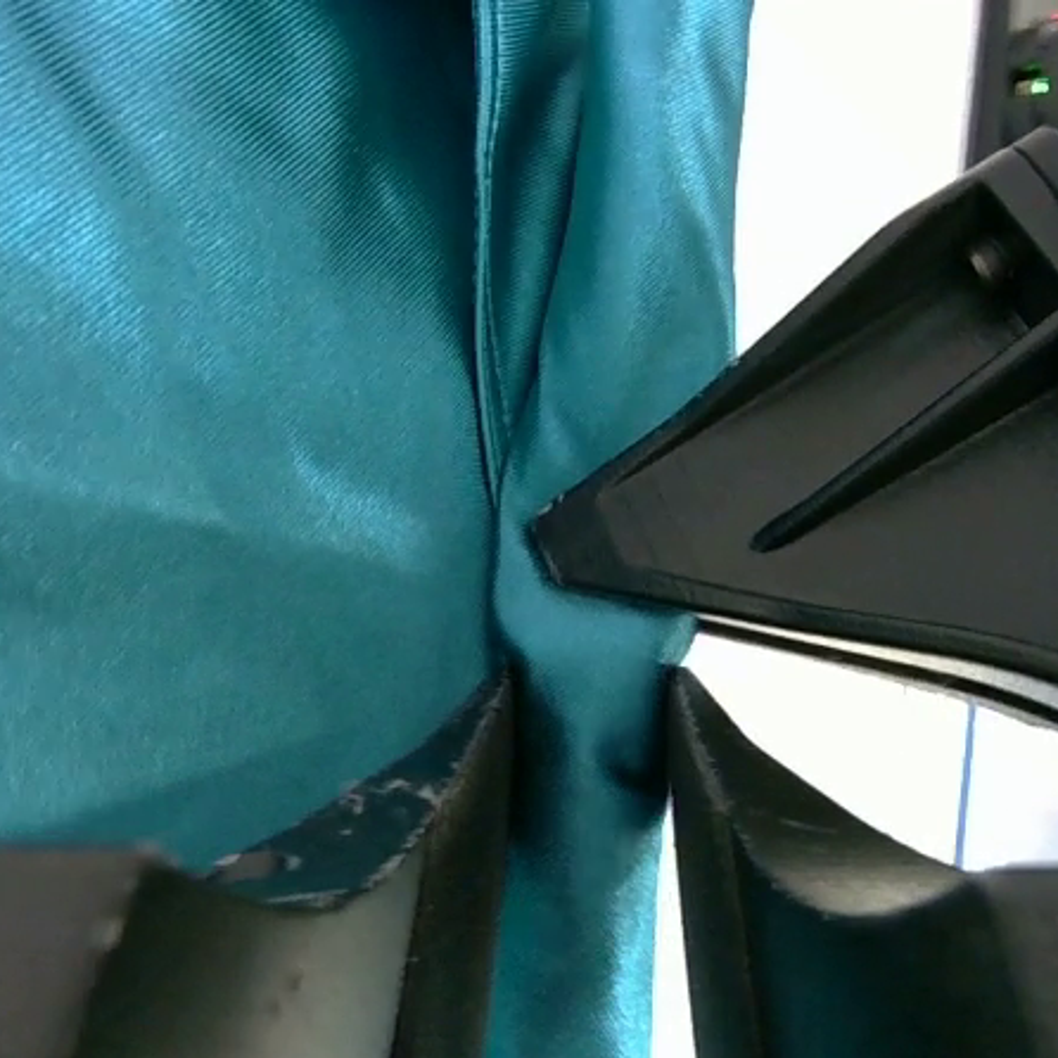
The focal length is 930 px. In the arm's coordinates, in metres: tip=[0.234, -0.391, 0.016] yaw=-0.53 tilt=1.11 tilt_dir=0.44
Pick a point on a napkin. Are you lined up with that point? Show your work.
Napkin: at (174, 383)
Spot straight below the gripper: (579, 689)
Error right in the picture ~ -0.060 m
Error up in the picture ~ 0.044 m
Picture right, in the arm's axes = (cos(yaw), sin(yaw)) = (cos(-0.53), sin(-0.53)) = (0.863, -0.506)
Picture up, in the arm's axes = (-sin(yaw), cos(yaw)) = (0.506, 0.863)
Move = error right * picture right + error up * picture up = -0.060 * (0.863, -0.506) + 0.044 * (0.506, 0.863) = (-0.030, 0.068) m
Goal = tip + move = (0.234, -0.391) + (-0.030, 0.068) = (0.204, -0.323) m
Length of the move = sqrt((-0.030)**2 + 0.068**2) = 0.074 m
Lined up (within 0.02 m)? 0.074 >= 0.02, so no
